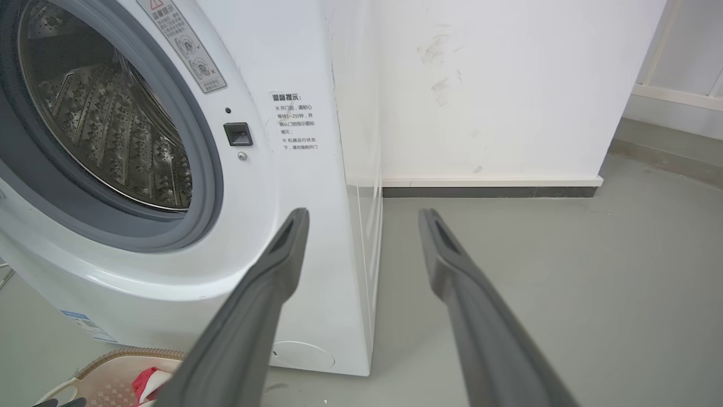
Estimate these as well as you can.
<question>The surface at column 396, row 293 is further than the surface at column 90, row 18 by how much?</question>
<answer>45.5 centimetres</answer>
<question>Find the depth of the perforated steel drum at column 113, row 124.</question>
<answer>58.8 centimetres</answer>
<question>what is distance of the surface at column 176, row 221 to the camera</question>
<answer>38.8 centimetres</answer>
<question>From the camera's point of view, which is nearer: the surface at column 649, row 320 or the surface at column 281, row 143?</question>
<answer>The surface at column 281, row 143</answer>
<question>Straight-line distance, the surface at column 470, row 204 to the perforated steel drum at column 113, row 124?</question>
<answer>97.4 centimetres</answer>
<question>What is the depth value of the surface at column 470, row 204?</question>
<answer>91.1 centimetres</answer>
<question>the depth at the surface at column 177, row 81?</question>
<answer>24.0 centimetres</answer>
